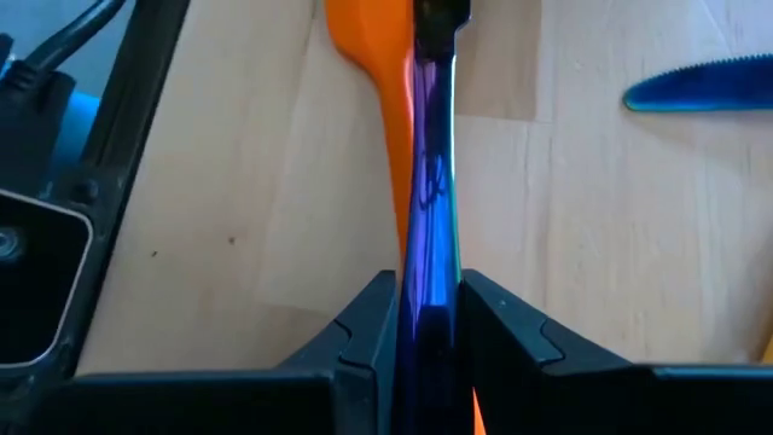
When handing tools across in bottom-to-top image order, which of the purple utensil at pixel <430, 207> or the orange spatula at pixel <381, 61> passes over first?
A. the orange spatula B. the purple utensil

B. the purple utensil

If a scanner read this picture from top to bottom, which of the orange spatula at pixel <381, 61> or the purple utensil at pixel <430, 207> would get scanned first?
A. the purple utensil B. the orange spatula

B. the orange spatula

